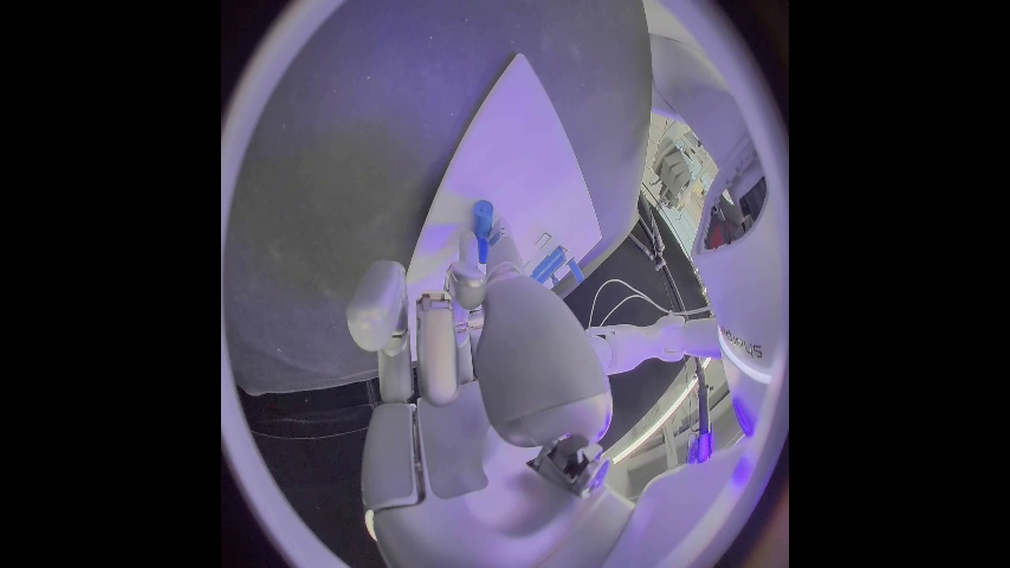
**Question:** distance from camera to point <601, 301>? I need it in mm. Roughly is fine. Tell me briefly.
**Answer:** Approximately 684 millimetres.

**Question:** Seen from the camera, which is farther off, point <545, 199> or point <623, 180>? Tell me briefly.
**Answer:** Probably point <623, 180>.

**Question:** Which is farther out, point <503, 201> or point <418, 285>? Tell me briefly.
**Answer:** I'd go with point <418, 285>.

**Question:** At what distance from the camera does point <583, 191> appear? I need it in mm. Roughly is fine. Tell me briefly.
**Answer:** Estimated at 164 millimetres.

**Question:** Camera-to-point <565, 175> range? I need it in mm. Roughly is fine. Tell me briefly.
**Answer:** About 132 millimetres.

